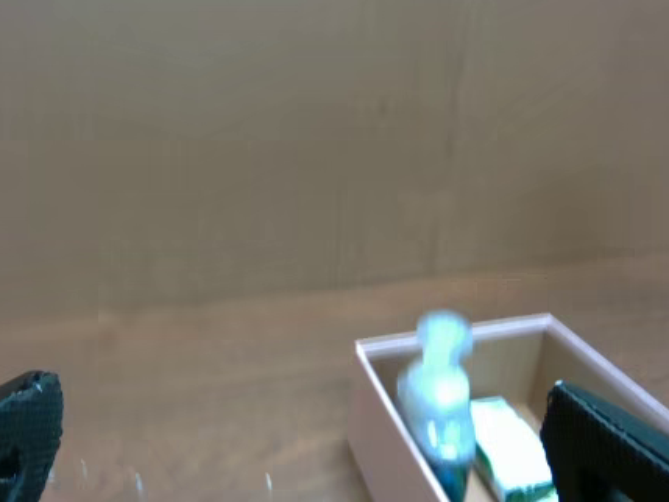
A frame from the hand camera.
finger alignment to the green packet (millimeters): 165 right; 268 down
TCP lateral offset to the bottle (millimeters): 88 right
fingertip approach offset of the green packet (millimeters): 201
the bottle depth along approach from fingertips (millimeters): 179
